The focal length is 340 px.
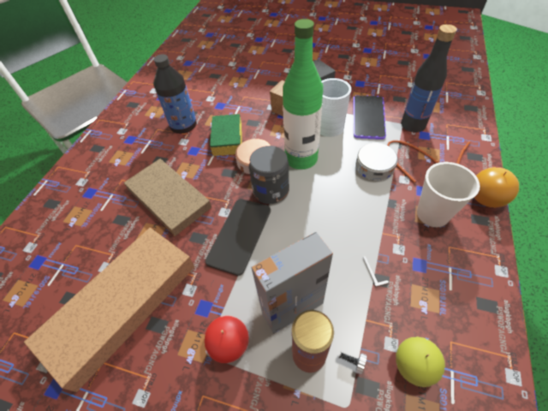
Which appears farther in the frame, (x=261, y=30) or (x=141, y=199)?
(x=261, y=30)

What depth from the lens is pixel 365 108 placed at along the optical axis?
0.855 m

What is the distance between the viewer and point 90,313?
0.539m

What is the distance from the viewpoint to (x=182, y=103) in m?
0.784

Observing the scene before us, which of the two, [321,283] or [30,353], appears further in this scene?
[30,353]

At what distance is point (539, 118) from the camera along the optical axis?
2037mm

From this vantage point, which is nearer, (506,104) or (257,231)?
(257,231)

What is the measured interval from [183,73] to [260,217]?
0.587 metres

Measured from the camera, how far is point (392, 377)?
1.647 feet

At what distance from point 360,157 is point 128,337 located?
0.559 metres

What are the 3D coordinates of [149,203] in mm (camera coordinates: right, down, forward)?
(-254, -4, 687)

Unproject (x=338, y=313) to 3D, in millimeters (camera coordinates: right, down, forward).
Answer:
(108, 180, 561)

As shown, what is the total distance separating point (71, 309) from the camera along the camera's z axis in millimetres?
545

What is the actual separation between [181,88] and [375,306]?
60.8cm

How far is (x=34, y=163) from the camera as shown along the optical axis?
2.029 m

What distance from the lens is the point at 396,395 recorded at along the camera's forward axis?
488 millimetres

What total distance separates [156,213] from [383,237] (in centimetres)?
44.6
